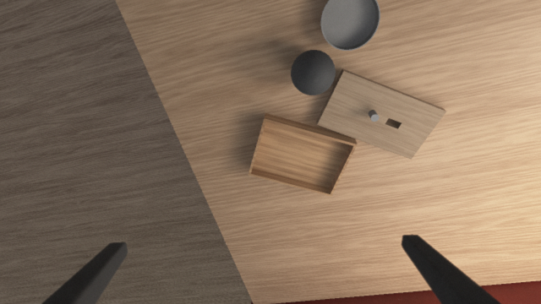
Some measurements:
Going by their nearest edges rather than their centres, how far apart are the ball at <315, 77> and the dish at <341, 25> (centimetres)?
1.4

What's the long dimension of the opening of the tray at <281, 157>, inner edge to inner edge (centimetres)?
15.9

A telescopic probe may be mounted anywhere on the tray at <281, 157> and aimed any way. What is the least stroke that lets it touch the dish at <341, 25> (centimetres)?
13.8

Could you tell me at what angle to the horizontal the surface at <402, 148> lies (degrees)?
0

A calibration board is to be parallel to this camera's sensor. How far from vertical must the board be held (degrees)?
59

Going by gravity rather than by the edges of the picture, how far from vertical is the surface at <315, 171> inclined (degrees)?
90

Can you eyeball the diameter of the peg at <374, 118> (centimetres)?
1.3

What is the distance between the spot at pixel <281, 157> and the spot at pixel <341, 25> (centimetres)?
24.7

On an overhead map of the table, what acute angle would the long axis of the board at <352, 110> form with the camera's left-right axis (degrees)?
20

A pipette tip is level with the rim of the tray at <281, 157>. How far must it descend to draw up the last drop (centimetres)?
2.0

